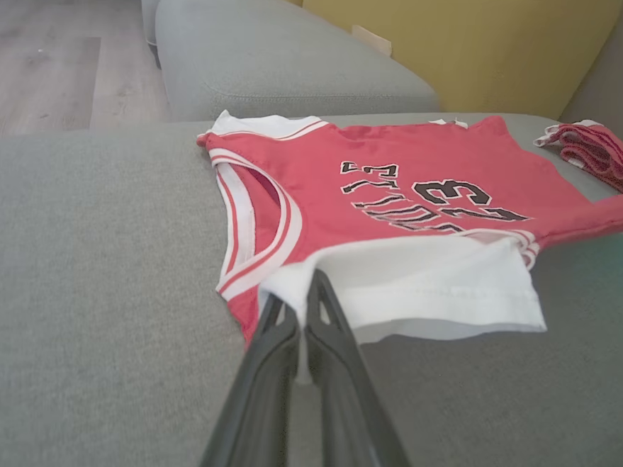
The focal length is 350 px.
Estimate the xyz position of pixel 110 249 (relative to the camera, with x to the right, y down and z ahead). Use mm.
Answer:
(-145, 11, 244)

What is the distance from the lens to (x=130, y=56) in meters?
1.731

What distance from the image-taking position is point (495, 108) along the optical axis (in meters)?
0.798

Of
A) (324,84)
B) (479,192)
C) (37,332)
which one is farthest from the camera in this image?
(324,84)

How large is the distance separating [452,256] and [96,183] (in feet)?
0.986

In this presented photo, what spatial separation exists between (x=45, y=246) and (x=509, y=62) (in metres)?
0.871

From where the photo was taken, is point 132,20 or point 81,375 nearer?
point 81,375

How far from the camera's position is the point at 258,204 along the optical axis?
0.939ft

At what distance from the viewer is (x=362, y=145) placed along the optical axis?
1.319 ft

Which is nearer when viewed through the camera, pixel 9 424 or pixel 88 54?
pixel 9 424

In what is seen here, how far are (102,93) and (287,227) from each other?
57.65 inches

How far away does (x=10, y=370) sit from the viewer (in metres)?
0.173

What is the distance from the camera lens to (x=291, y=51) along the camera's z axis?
30.45 inches

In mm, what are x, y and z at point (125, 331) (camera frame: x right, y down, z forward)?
(-111, 58, 199)

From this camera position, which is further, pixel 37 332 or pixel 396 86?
pixel 396 86

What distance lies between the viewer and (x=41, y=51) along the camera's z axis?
1.638 meters

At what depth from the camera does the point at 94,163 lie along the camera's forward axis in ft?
1.077

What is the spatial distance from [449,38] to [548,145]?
46.7 centimetres

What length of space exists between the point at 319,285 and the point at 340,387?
34 mm

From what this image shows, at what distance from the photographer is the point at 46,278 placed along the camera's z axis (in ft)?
0.716

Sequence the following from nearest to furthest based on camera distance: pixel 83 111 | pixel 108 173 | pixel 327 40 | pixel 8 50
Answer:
pixel 108 173 → pixel 327 40 → pixel 83 111 → pixel 8 50

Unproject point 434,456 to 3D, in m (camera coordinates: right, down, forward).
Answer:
(0.069, 0.124, 0.186)

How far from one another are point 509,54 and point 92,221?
32.79 inches
